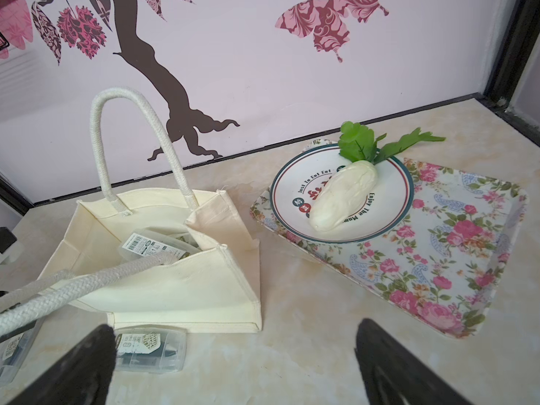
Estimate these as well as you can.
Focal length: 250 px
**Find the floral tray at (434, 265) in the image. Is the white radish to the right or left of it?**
left

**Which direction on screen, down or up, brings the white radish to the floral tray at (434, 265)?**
down

